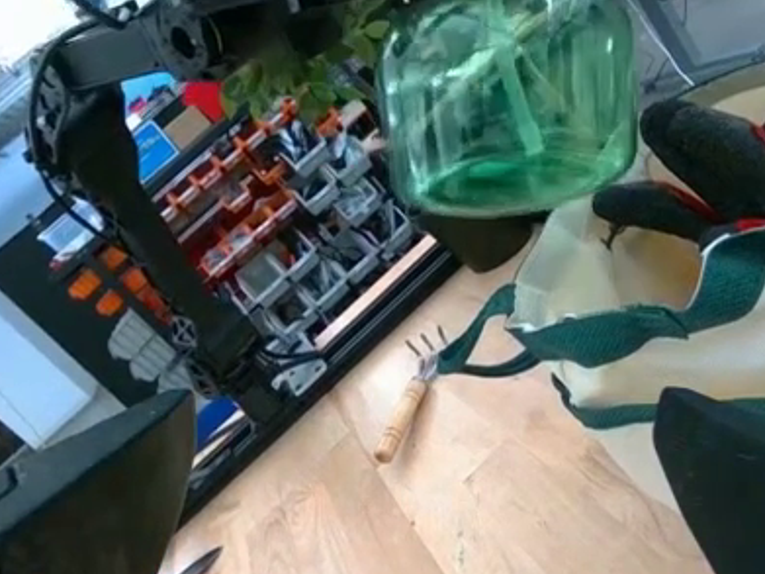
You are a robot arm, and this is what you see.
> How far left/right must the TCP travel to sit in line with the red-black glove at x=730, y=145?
Right 14.7 cm
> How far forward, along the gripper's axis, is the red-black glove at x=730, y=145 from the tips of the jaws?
About 18.1 cm
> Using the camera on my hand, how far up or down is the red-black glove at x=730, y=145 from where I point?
Up 2.5 cm
